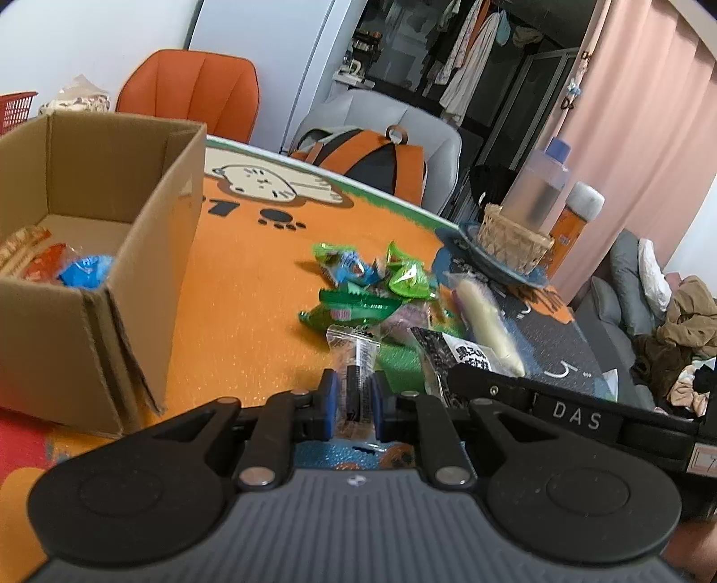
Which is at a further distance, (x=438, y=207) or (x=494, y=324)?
(x=438, y=207)

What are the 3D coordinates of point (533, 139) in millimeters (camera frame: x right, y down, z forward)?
(1329, -1191, 2037)

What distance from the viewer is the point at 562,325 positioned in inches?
16.52

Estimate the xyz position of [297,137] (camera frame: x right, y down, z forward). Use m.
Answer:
(-0.164, -0.456, 0.854)

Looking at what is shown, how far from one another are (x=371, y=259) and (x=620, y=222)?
1998 millimetres

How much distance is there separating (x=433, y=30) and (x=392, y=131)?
3.046 metres

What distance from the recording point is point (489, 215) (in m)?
0.427

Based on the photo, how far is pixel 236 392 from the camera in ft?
0.577

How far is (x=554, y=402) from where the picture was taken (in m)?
0.110

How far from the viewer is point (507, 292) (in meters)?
0.422

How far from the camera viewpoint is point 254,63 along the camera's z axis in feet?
2.928

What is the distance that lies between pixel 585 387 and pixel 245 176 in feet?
1.668

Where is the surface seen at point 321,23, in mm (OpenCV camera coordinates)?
(-110, -904, 813)

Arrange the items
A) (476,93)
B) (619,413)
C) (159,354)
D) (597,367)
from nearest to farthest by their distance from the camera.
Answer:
(619,413), (159,354), (597,367), (476,93)

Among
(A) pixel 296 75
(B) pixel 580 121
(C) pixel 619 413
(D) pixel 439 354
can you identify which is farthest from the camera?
(B) pixel 580 121

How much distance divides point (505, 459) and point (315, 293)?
0.225 meters

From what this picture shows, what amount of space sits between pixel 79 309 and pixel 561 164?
0.487 m

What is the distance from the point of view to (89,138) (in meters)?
0.179

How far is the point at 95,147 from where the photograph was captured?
0.185 m

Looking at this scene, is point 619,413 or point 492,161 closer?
point 619,413

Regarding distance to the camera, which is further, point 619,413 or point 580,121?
point 580,121

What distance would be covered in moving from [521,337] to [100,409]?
0.379m

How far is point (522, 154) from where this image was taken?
2.158 metres
